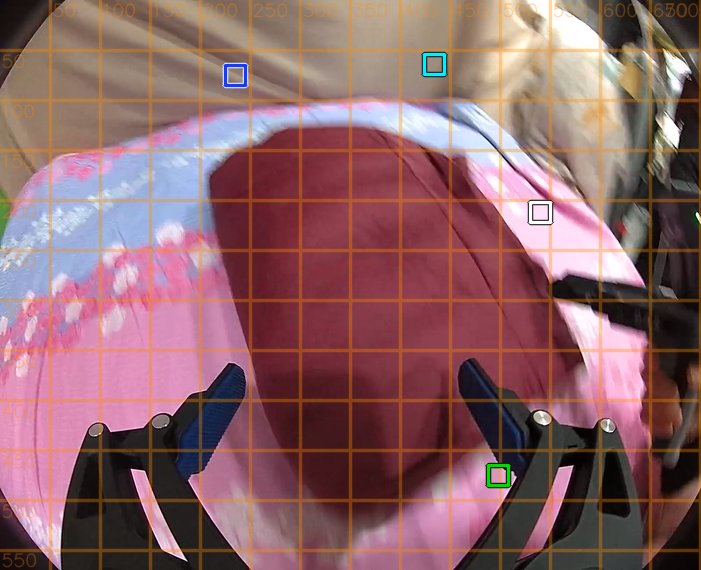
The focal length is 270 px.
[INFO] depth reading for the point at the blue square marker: 34.9 cm
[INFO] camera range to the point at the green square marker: 12.9 cm
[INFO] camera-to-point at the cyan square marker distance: 46.8 cm
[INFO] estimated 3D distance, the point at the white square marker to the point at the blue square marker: 62.1 cm
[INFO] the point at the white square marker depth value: 39.4 cm
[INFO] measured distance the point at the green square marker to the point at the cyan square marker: 76.2 cm
